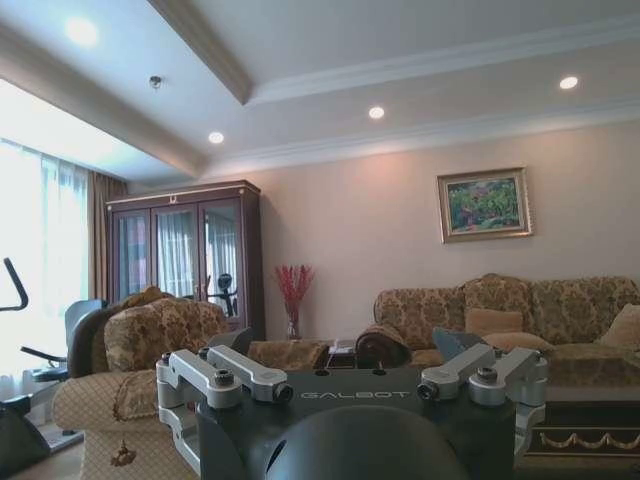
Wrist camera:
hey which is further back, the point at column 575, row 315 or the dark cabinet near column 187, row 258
The dark cabinet near column 187, row 258
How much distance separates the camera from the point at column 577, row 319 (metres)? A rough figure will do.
3.02 metres
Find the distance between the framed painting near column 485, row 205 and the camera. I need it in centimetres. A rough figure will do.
360 centimetres
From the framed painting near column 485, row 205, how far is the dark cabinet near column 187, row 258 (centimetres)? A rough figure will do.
284 centimetres
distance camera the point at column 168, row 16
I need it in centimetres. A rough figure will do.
214 centimetres
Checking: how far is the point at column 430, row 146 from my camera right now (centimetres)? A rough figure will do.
379 centimetres
